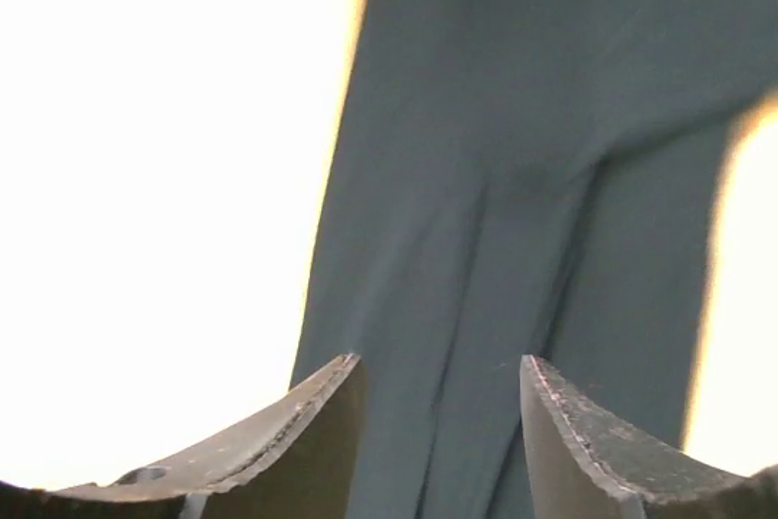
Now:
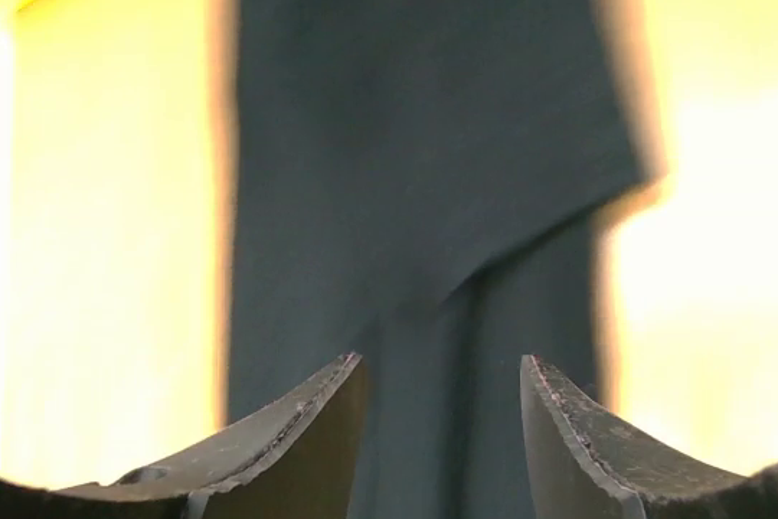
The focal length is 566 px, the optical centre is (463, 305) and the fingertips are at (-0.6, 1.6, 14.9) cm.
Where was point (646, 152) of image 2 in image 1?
out of view
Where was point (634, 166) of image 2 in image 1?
[777, 73]
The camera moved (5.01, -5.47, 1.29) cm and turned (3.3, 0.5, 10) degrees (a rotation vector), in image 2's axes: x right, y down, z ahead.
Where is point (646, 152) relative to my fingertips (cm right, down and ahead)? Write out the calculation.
Same point in image 1: out of view, so can't triangulate
Estimated depth ~ 27.1 cm
Right of the camera = (x - centre x) * depth / focal length = (646 - 463) * 27.1 / 566 = 8.8 cm
Down from the camera = (y - centre y) * depth / focal length = (152 - 305) * 27.1 / 566 = -7.3 cm
Offset = (right, down, depth) - fingertips = (8.8, -7.3, 27.1) - (-0.6, 1.6, 14.9) = (9.4, -8.9, 12.2) cm
Between the fingers? no
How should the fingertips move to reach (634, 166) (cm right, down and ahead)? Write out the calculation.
Same point in image 1: (777, 73)
Lens distortion: small
Corrected for the turn = (777, 73) rotated by (-3.3, -0.5, -10) degrees = (722, 62)
Shift in y = 62 - 166 = -104 px
Pixels from centre = 62 - 305 = -243 px
Depth = (focal length * move down - pixels from centre * move ahead) / shift = (566 * (-5.47) - (-243) * 1.29) / (-104) = (-3096.02 - (-313.47)) / (-104) = -2782.55 / (-104) = 26.8 cm
Right of the camera = (x - centre x) * depth / focal length = (634 - 463) * 26.8 / 566 = 8.1 cm
Down from the camera = (y - centre y) * depth / focal length = (166 - 305) * 26.8 / 566 = -6.6 cm
Offset = (right, down, depth) - fingertips = (8.1, -6.6, 26.8) - (-0.6, 1.6, 14.9) = (8.7, -8.2, 11.9) cm
Between the fingers? no
